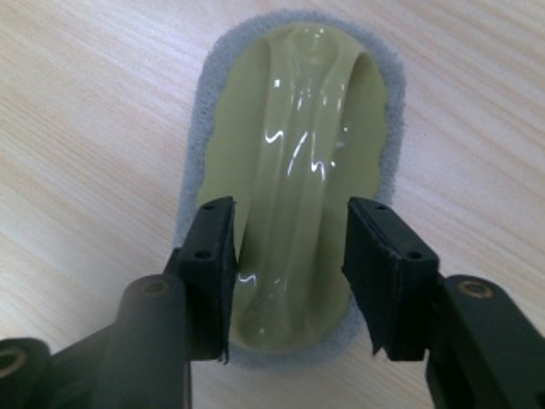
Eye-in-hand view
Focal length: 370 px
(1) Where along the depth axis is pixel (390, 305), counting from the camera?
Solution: about 7.6 cm
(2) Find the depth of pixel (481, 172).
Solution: about 16.0 cm
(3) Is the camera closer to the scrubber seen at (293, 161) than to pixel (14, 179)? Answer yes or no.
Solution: yes
